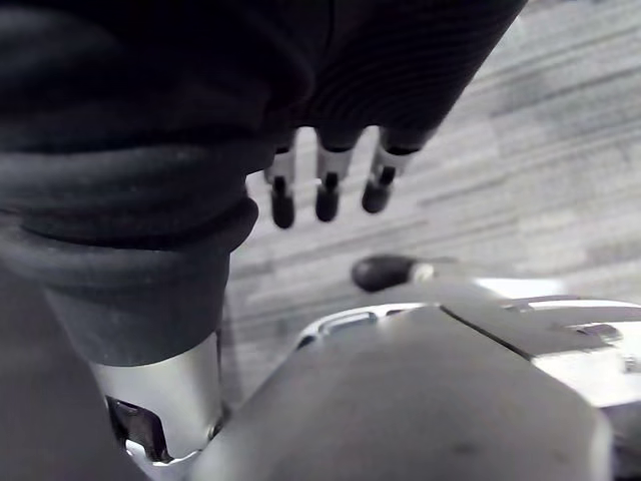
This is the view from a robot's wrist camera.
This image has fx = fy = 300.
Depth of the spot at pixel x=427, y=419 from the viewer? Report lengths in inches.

2.7

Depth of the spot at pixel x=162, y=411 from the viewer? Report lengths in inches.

2.7

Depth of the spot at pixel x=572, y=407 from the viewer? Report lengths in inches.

3.8

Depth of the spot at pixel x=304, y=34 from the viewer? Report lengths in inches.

2.1

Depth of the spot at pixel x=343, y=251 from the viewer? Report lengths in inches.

23.3

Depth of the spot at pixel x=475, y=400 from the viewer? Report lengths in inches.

3.2

